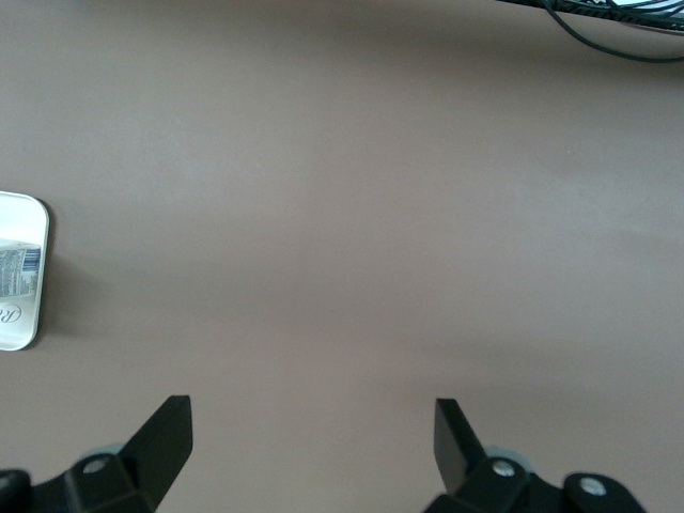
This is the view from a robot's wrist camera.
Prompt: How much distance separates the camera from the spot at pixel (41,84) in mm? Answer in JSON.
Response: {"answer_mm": 566}

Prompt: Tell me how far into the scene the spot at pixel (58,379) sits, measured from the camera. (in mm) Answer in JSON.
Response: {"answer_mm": 596}

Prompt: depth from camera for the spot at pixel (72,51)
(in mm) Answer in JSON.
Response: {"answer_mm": 564}

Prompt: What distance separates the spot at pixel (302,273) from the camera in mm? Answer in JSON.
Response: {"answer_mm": 589}

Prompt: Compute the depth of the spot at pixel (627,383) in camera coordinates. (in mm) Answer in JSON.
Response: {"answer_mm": 607}

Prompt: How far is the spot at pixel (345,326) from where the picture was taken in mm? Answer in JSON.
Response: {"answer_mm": 595}

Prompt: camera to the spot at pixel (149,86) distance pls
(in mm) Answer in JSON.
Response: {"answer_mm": 568}

